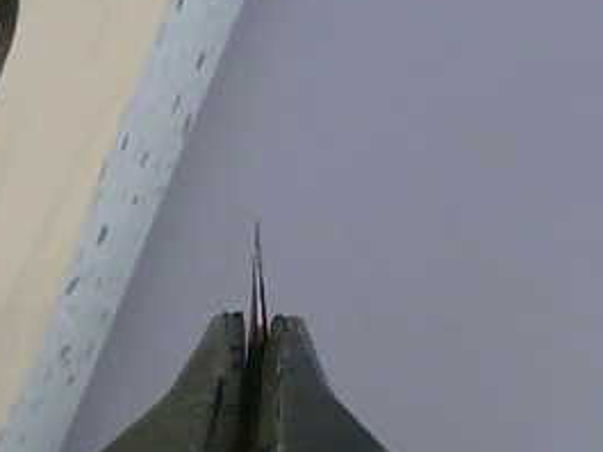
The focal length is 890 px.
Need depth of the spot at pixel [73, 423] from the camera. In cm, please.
About 75.1 cm.
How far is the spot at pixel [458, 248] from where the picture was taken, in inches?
About 28.8 in.
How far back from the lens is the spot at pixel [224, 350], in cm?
About 12.2 cm.
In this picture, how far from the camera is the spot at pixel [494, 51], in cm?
About 71.1 cm.
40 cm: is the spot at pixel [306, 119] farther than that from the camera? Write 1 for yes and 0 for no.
1
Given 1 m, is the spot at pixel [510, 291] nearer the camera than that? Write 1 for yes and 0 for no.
1
